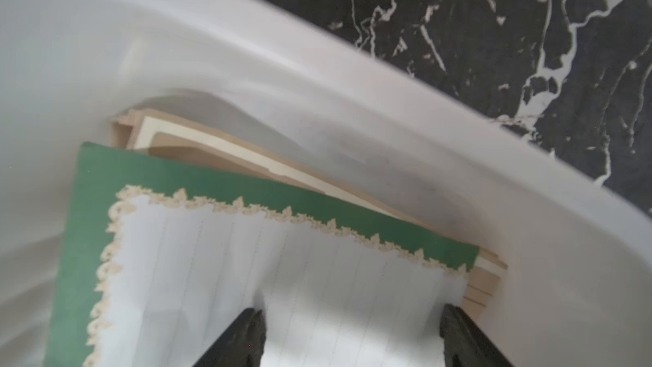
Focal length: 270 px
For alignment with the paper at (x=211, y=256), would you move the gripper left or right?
left
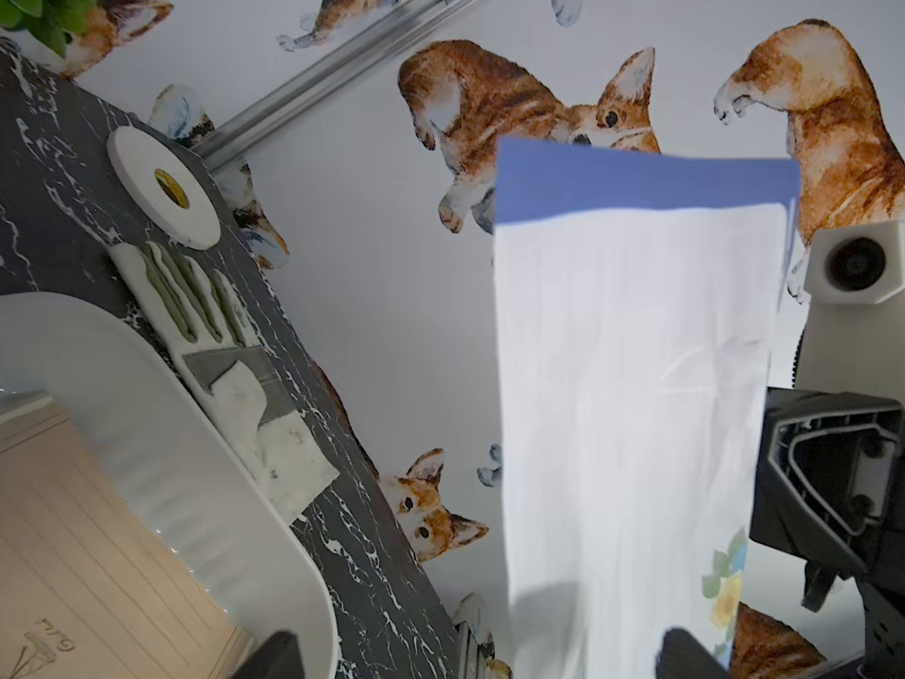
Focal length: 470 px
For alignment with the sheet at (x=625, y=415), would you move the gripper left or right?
right
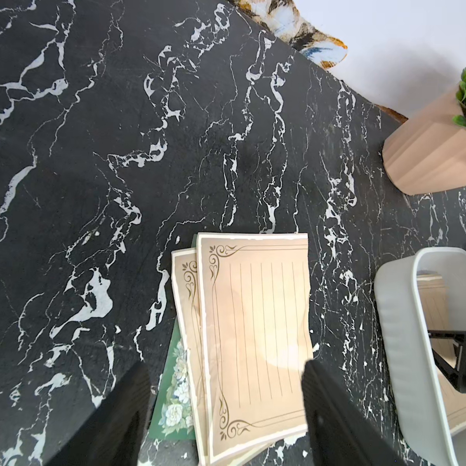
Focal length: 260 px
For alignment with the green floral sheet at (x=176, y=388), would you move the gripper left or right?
left
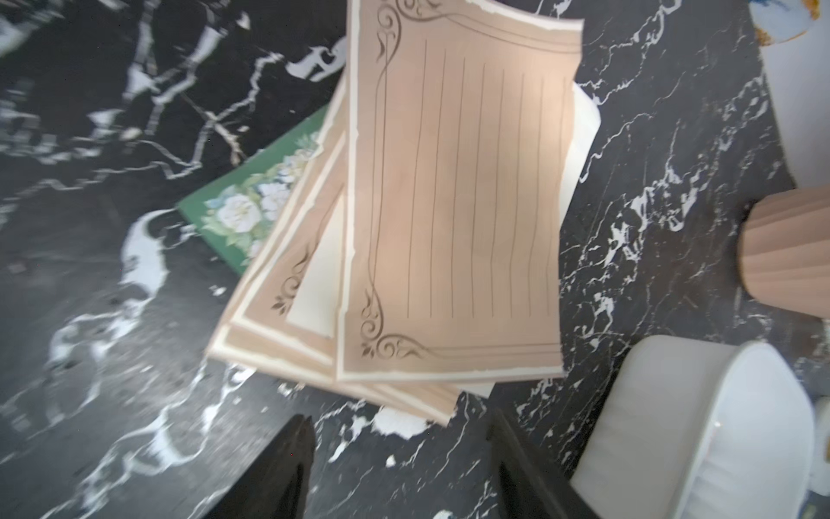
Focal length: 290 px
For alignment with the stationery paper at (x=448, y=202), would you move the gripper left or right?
right
